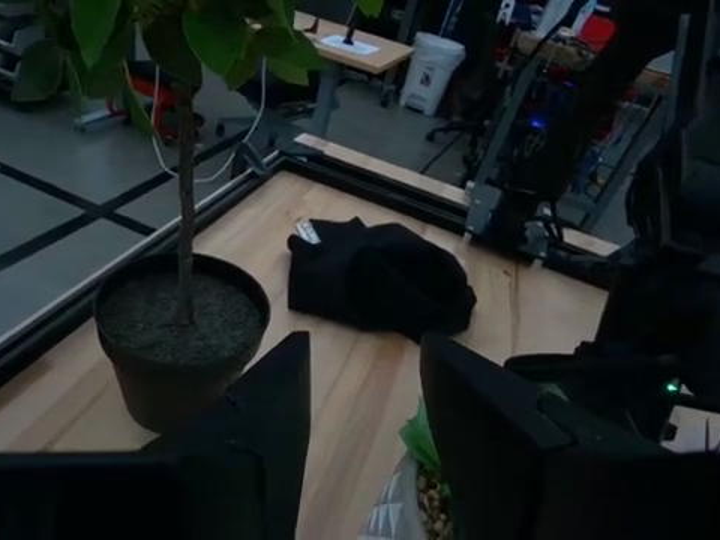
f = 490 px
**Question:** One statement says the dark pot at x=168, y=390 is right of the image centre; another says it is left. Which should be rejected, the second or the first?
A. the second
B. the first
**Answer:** B

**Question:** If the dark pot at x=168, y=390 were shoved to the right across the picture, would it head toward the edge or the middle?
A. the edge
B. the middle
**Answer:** B

